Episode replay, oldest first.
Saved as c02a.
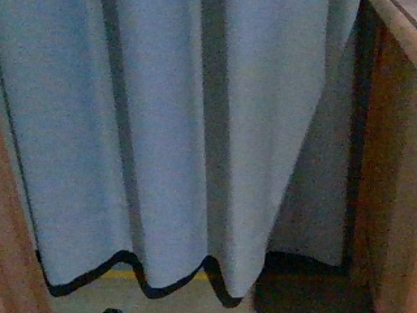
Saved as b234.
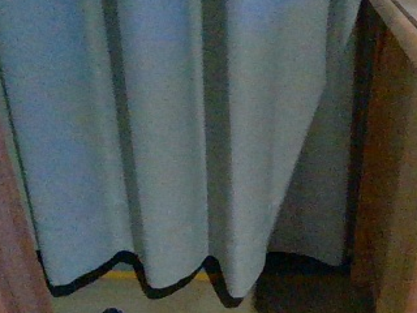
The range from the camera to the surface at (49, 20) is 717mm.
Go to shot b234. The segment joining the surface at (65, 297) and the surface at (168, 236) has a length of 221mm.
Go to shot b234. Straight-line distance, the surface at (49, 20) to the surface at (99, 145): 193mm.
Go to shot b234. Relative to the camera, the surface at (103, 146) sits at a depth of 830mm.
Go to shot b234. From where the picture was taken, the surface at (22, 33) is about 705mm away.
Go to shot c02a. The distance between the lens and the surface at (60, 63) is 741mm.
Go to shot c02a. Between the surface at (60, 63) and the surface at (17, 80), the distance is 59mm.
